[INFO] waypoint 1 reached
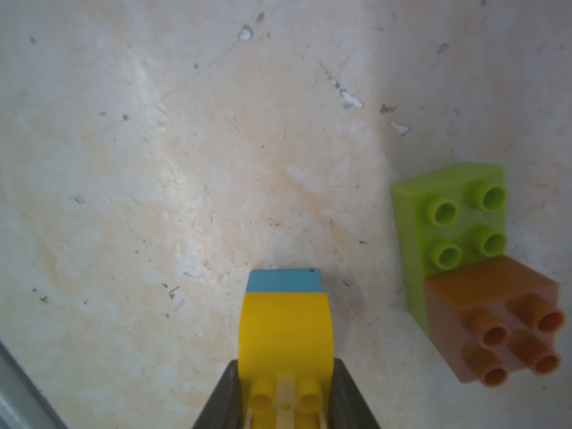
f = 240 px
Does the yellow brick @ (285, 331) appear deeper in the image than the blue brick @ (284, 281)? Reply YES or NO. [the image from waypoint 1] NO
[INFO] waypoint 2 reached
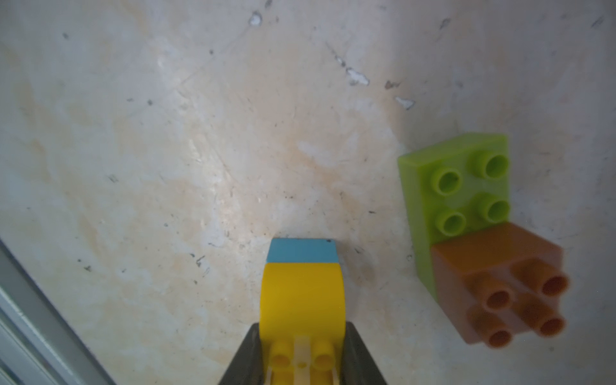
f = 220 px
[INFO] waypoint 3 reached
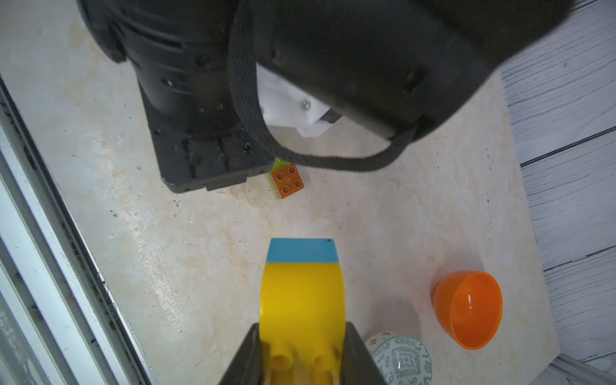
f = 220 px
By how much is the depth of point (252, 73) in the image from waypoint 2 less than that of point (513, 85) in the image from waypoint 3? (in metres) 0.347
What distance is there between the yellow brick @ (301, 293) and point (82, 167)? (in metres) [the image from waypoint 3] 0.282
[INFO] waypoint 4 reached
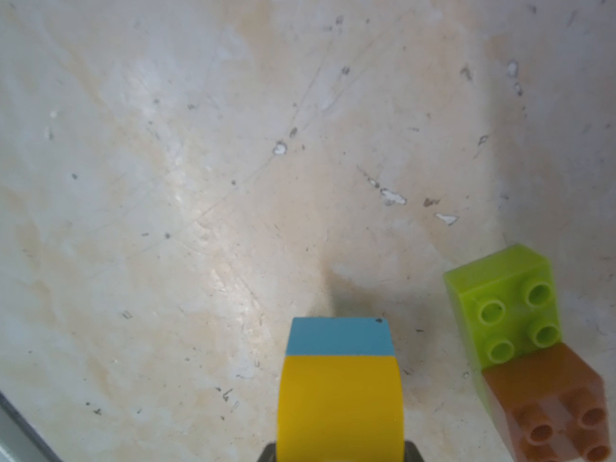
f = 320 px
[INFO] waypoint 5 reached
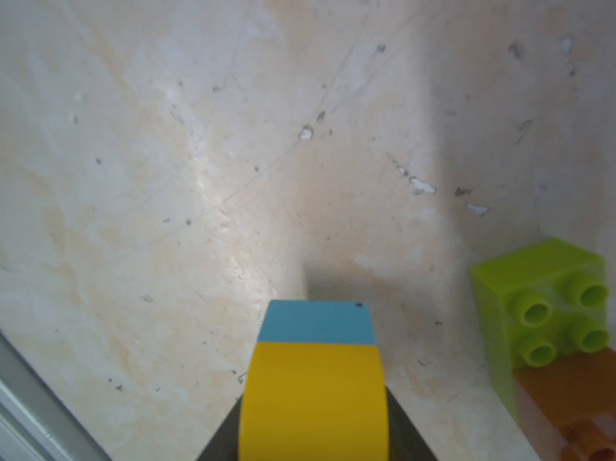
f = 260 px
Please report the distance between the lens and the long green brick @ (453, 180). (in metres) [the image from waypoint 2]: 0.079
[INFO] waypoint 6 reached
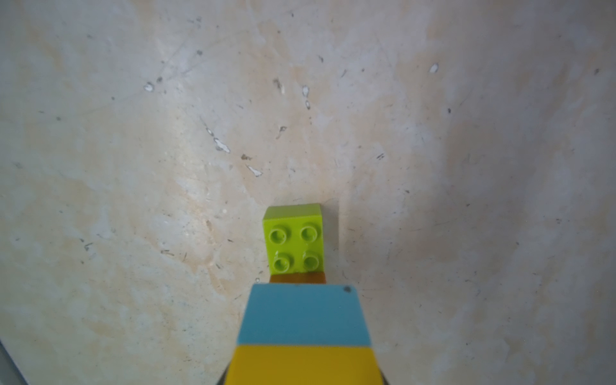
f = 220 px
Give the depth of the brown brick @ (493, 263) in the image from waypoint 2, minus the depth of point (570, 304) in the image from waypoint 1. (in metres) -0.046
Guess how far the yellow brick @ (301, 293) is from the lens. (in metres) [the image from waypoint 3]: 0.079
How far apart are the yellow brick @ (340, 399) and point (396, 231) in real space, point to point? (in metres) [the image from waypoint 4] 0.062
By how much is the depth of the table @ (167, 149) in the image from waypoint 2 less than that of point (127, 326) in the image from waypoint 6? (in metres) 0.059
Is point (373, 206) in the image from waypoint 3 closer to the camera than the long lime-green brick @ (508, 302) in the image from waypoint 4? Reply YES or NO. NO
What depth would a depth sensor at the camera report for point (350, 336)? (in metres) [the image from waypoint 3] 0.082
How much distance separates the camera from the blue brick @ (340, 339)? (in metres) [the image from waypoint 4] 0.094
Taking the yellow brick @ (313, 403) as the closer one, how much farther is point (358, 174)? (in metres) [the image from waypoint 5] 0.027
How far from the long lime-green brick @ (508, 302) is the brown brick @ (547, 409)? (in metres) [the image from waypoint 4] 0.034
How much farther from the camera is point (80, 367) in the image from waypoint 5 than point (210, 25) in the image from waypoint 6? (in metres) 0.028
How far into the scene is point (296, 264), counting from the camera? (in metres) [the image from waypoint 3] 0.086
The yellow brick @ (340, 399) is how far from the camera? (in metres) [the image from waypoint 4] 0.079
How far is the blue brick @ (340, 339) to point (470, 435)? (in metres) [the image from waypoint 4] 0.106
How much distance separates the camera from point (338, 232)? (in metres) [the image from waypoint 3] 0.314
